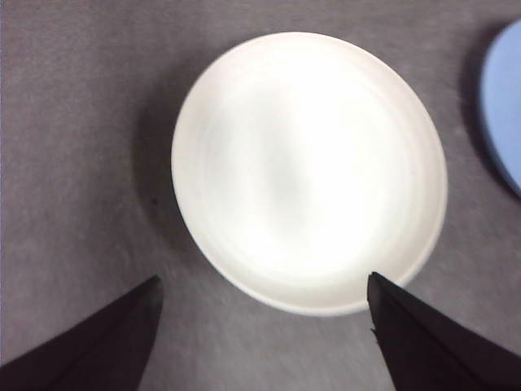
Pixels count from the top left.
TCP correction for the blue plate at [500, 91]: Right by 21 cm, up by 4 cm
sideways alignment to the white plate at [310, 171]: Right by 3 cm
forward reach from fingertips to the blue plate at [500, 91]: 24 cm
approach-axis distance from the gripper tips to the white plate at [310, 171]: 17 cm
